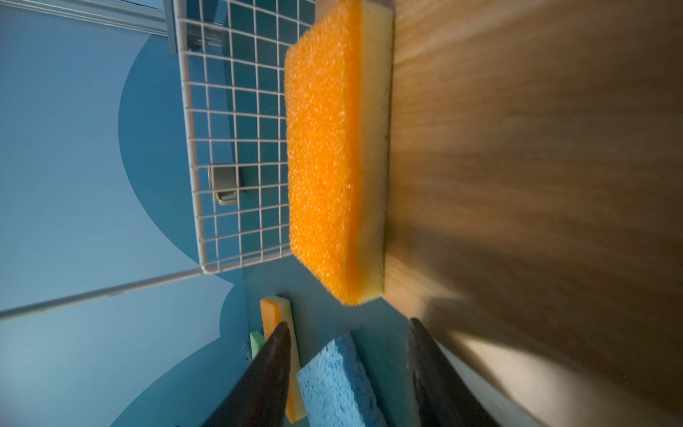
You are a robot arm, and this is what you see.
Q: What's the left-right separation from the fingertips to the blue sponge in centimeters?
A: Left 0.2 centimeters
Q: How much farther forward along the gripper's axis is the blue sponge than the fingertips in centimeters?
A: 2.8 centimeters
